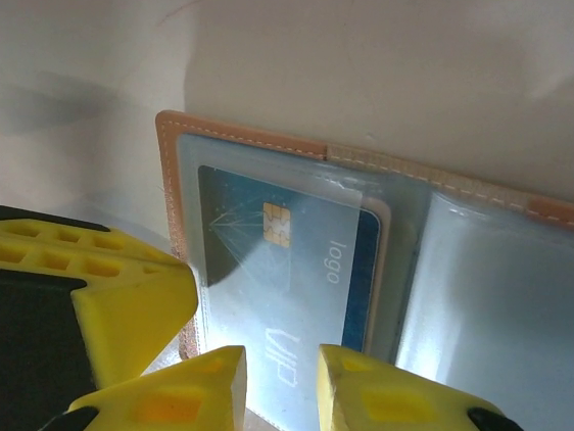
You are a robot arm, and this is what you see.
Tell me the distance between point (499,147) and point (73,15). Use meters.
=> 0.144 meters.
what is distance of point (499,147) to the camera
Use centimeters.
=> 7.5 centimeters.
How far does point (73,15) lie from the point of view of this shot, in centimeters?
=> 13.9 centimeters.
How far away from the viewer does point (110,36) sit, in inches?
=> 5.2 inches.
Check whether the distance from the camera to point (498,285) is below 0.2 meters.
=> Yes.
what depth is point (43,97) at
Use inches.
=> 6.8 inches.
